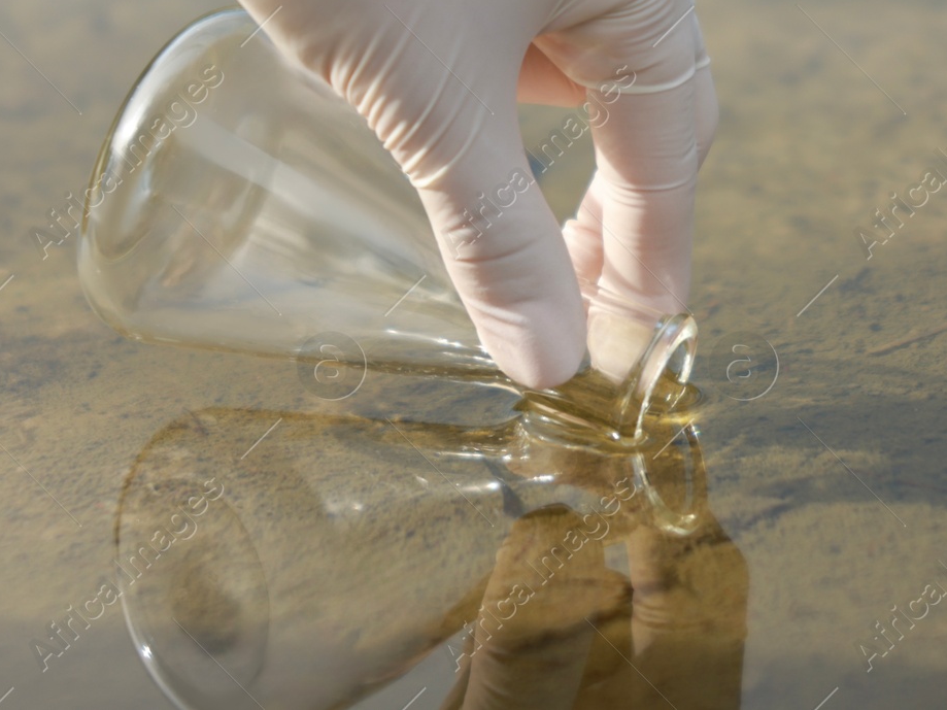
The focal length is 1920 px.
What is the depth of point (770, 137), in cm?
46.3
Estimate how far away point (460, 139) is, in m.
0.354
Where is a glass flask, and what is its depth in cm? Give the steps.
Location: (315, 240)
Edge pixels: (108, 137), (686, 409)
Apparent size = sqrt((686 - 108)**2 + (409 - 137)**2) = 639 px
Real size ~ 12.8 cm
Depth = focal length * real size / apparent size = 1920 * 12.8 / 639 = 38.5 cm
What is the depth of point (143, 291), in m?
0.382
